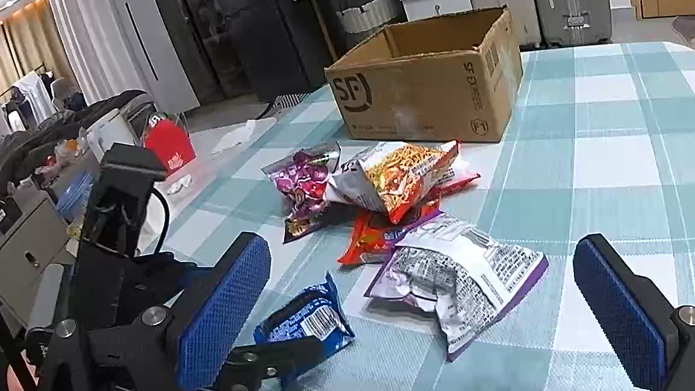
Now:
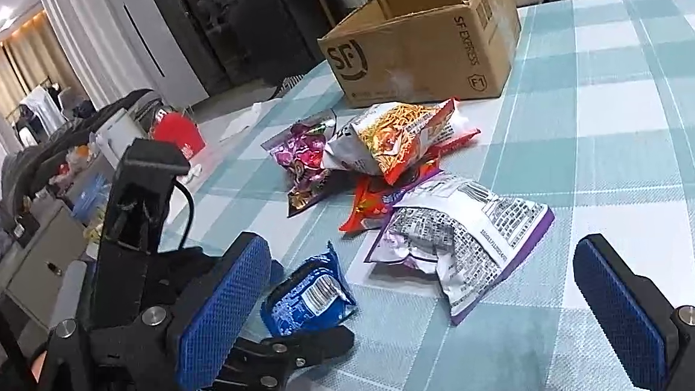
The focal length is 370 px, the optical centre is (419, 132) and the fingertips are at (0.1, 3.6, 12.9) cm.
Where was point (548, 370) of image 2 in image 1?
out of view
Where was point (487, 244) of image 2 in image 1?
[486, 288]
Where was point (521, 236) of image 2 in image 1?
[517, 281]
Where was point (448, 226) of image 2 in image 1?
[451, 269]
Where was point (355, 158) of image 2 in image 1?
[358, 193]
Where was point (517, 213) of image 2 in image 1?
[515, 259]
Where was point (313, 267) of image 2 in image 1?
[312, 297]
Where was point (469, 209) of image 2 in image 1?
[471, 254]
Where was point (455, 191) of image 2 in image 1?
[457, 236]
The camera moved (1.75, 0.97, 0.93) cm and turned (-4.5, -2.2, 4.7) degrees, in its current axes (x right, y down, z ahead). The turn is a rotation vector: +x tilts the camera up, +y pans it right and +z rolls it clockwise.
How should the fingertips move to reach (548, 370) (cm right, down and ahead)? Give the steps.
In image 1: out of view, so can't triangulate
Depth by eye ≈ 16.3 cm
Right of the camera ≈ 7.1 cm
Down from the camera ≈ 13.0 cm
Offset = (right, down, depth) − fingertips = (7.1, 13.0, 16.3) − (0.1, 3.6, 12.9) = (7.0, 9.4, 3.4) cm
If I closed now, would that point be between the fingertips? no
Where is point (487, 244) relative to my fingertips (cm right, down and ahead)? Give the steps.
In image 1: (486, 288)
Lens distortion: too large to triangulate
Depth by eye ≈ 21.7 cm
Right of the camera ≈ 4.2 cm
Down from the camera ≈ 6.9 cm
Offset = (right, down, depth) − fingertips = (4.2, 6.9, 21.7) − (0.1, 3.6, 12.9) = (4.1, 3.3, 8.8) cm
If I closed now, would that point be between the fingertips? no
